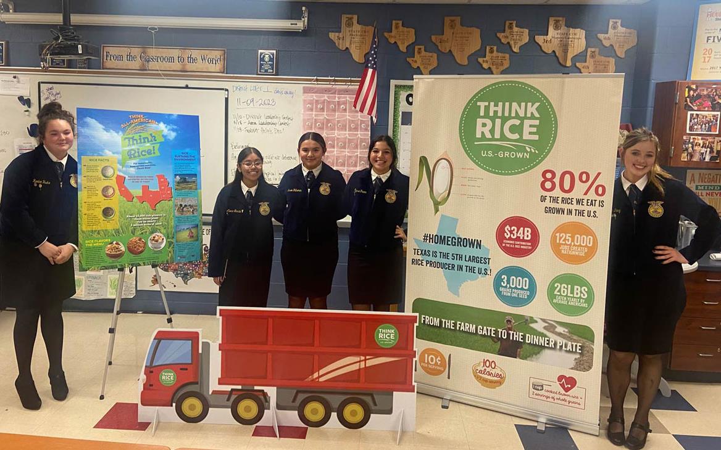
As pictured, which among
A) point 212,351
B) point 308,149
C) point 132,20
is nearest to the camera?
point 212,351

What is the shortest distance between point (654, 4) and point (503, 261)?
2.60 metres

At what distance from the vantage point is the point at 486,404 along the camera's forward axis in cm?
313

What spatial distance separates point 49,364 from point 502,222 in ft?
9.08

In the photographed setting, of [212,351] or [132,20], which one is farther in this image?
[132,20]

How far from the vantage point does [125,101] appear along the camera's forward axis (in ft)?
14.8

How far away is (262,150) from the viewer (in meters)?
4.56

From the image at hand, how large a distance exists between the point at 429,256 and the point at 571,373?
3.23 feet

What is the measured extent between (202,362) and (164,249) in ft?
2.53

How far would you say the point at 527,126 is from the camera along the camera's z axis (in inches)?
114

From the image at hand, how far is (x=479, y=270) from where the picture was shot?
10.1 feet

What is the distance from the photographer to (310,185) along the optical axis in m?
3.49

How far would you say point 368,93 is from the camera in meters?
3.78

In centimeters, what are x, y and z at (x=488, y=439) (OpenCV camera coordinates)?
(67, 112, 285)

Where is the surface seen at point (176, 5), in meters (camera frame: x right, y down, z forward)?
(-1.51, -1.80, 4.47)

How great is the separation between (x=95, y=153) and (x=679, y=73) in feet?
13.4

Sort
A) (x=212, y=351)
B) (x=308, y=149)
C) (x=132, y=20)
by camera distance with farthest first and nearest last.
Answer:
(x=132, y=20) → (x=308, y=149) → (x=212, y=351)

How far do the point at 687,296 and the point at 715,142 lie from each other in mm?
1198

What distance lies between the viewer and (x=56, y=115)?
301 cm

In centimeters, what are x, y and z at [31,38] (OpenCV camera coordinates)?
(-273, -155, 453)

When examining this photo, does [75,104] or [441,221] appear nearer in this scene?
[441,221]

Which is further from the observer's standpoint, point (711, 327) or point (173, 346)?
point (711, 327)

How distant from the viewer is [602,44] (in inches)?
170
